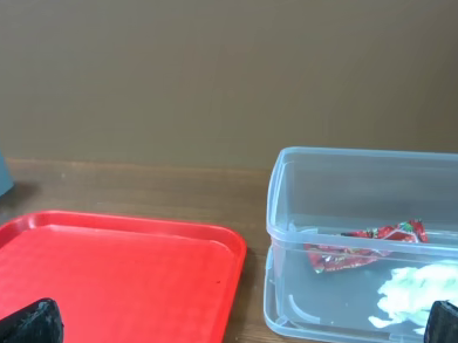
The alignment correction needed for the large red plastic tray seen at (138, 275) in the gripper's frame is 111 millimetres to the left and 184 millimetres down.
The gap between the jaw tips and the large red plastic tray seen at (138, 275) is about 326 millimetres.
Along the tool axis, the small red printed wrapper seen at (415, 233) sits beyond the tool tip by 288 millimetres.
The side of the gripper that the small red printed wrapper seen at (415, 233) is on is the right.
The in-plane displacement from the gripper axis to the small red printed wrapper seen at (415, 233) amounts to 188 millimetres to the right and 159 millimetres down.
